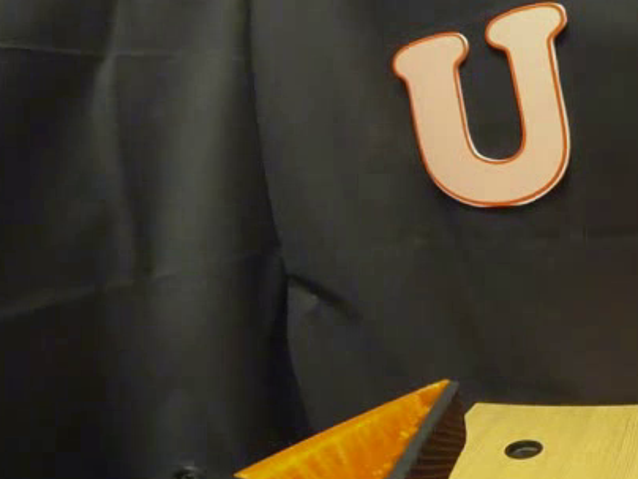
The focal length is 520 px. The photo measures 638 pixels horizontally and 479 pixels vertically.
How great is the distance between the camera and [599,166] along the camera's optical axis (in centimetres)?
60.3

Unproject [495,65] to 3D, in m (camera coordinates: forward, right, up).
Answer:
(0.688, 0.252, 0.299)

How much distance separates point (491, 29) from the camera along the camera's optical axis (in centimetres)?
67.0

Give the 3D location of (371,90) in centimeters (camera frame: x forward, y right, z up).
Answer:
(89.1, 8.5, 30.2)

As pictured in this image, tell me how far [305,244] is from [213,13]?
0.578 metres

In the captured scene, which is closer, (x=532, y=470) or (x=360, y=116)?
(x=532, y=470)

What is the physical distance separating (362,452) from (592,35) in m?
0.677

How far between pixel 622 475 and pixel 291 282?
0.664m

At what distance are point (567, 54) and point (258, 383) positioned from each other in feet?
2.620

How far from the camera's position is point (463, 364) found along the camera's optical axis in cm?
86.6

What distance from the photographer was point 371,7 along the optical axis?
0.886 m

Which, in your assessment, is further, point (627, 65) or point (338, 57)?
point (338, 57)

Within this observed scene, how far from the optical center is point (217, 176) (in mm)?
926

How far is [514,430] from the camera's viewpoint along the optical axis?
29.05 inches

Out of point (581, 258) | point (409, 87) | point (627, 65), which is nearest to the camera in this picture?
point (627, 65)

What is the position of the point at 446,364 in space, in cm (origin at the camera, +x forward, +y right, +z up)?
(87.3, 21.0, -25.6)

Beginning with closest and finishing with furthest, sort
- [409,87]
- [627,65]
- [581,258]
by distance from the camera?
[627,65] → [581,258] → [409,87]

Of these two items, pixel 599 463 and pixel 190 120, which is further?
pixel 190 120

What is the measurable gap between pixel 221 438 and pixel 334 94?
0.728 meters

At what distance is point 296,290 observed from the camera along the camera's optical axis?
0.961m

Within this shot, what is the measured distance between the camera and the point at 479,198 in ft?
2.477

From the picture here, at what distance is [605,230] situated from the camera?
24.43 inches

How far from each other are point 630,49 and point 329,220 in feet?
1.996
